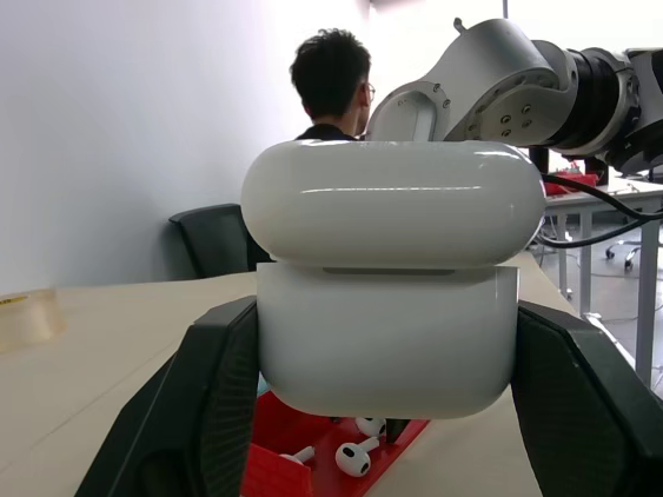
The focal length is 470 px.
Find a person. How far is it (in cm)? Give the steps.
Location: (326, 83)
Endpoints: (296, 87), (368, 82)
Apparent span = sqrt((368 - 296)^2 + (87 - 82)^2) = 72 px
Real span: about 15.3 cm
Distance = focal length * real span / apparent span = 470 * 15.3 / 72 = 99.9 cm
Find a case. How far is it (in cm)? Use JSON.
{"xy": [386, 295], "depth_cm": 8.6}
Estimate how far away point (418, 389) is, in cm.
8.6
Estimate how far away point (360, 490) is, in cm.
24.3
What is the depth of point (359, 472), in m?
0.241
